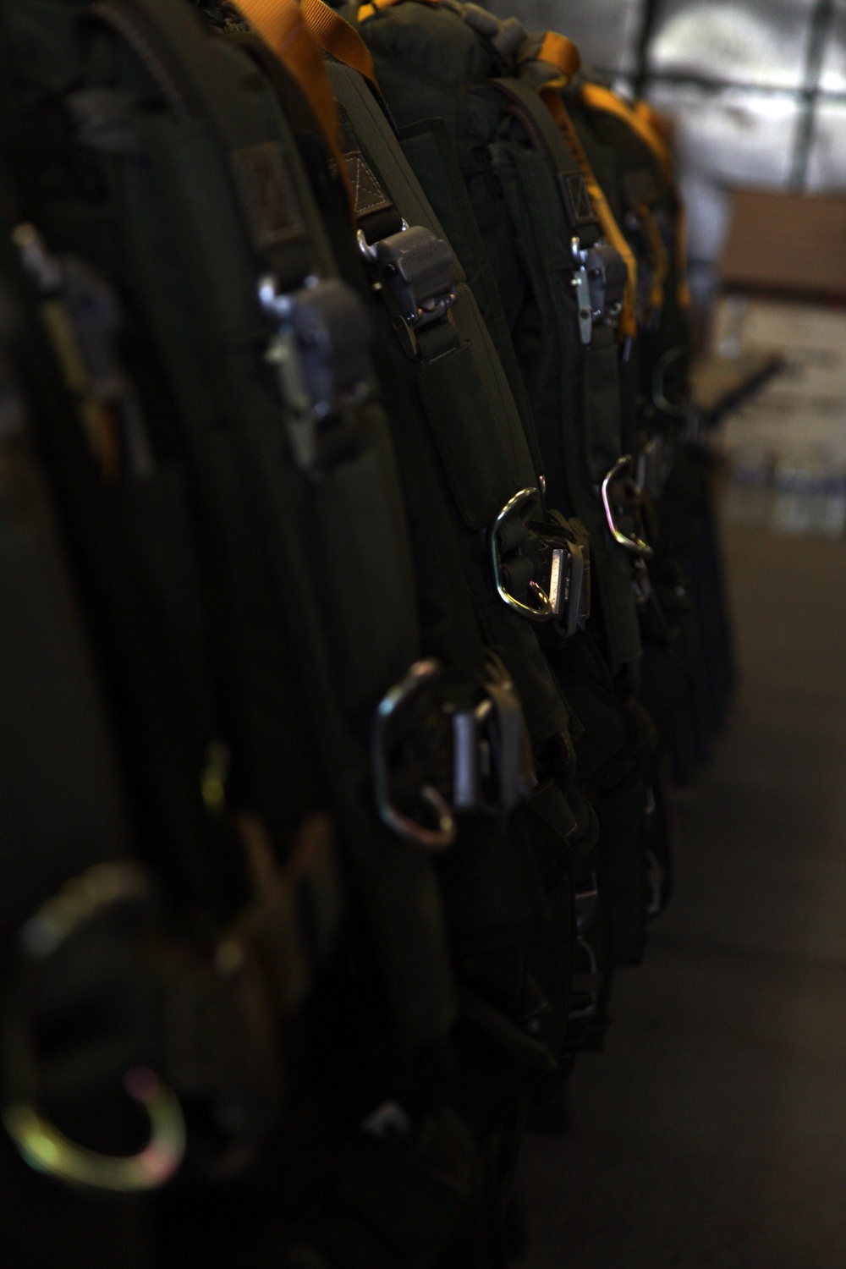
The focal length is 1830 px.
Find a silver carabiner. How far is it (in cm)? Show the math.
Position in the image: (612, 518)
Endpoints: (612, 467), (632, 553)
Apparent size = √((632 − 612)² + (553 − 467)²) = 88 px
Real size ≈ 6.0 cm
Distance from the camera = focal length × real size ÷ apparent size = 1830 × 6.0 ÷ 88 = 124.8 cm
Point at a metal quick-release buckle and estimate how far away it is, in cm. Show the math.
Position in the image: (317, 365)
Endpoints: (312, 278), (322, 469)
Apparent size = √((322 − 312)² + (469 − 278)²) = 191 px
Real size ≈ 8.8 cm
Distance from the camera = focal length × real size ÷ apparent size = 1830 × 8.8 ÷ 191 = 84.3 cm
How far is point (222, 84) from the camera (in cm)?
84.8
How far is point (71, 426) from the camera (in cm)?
79.5
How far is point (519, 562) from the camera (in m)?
1.08
